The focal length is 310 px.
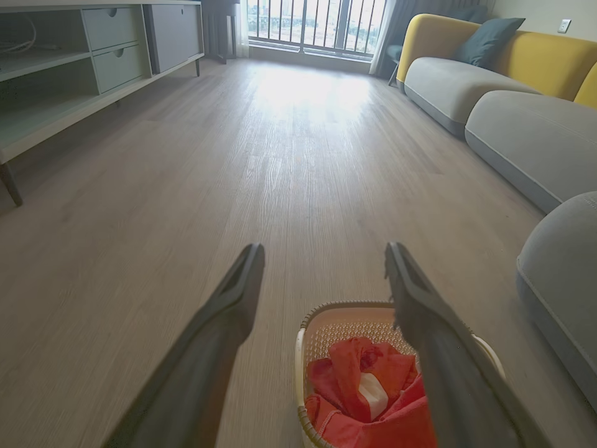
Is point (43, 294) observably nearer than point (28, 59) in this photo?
Yes

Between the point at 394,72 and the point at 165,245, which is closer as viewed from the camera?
the point at 165,245

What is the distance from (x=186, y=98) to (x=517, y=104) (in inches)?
73.18

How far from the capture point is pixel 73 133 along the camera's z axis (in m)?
1.408

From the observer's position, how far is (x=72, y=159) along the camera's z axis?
1216 millimetres

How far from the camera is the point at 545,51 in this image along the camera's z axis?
1.692 m

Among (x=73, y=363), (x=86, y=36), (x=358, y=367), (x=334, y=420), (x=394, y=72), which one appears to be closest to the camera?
(x=334, y=420)

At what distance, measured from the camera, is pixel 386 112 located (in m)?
2.138

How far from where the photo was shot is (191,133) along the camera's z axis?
1.512 metres

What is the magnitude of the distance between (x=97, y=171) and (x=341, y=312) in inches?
42.26

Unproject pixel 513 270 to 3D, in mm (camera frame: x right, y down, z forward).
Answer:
(644, 143, 843)

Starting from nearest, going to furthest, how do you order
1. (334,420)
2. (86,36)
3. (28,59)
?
(334,420)
(28,59)
(86,36)

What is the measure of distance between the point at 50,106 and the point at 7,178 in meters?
0.353

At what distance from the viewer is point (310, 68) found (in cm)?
328.3

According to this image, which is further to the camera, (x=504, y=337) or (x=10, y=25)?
(x=10, y=25)

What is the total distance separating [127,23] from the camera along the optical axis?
52.98 inches

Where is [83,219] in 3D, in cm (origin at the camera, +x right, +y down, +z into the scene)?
(-61.5, -1.2, 93.0)

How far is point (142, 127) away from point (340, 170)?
0.984m

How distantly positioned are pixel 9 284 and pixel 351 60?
141.18 inches

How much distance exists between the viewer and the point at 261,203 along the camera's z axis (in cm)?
105.4

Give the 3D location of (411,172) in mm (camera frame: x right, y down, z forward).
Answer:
(514, -236, 1338)

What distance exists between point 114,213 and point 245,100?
1347mm

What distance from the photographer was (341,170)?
51.49 inches
